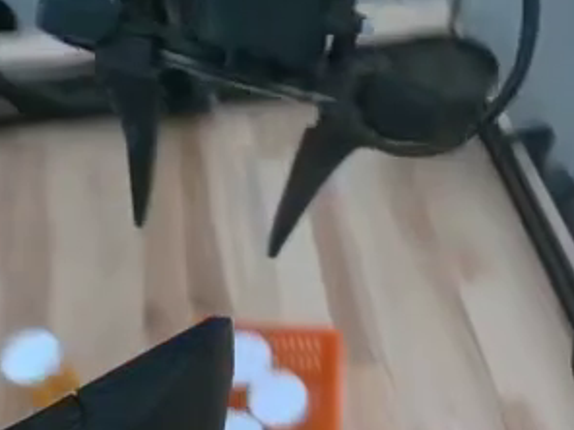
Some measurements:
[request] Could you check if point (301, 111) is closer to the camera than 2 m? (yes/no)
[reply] Yes
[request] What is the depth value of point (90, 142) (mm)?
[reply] About 763 mm
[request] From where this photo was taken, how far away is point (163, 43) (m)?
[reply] About 0.285 m
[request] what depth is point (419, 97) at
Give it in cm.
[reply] About 29.8 cm
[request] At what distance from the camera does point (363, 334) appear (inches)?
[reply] About 23.2 in
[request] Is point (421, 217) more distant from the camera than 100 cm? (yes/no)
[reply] No
